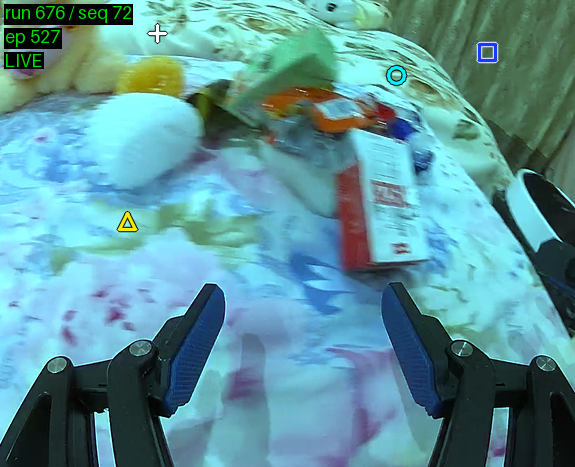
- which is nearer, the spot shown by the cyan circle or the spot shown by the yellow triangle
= spot shown by the yellow triangle
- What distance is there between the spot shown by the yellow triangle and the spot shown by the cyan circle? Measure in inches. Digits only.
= 20
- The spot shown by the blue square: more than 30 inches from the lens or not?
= yes
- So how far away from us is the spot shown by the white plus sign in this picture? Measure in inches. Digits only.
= 18
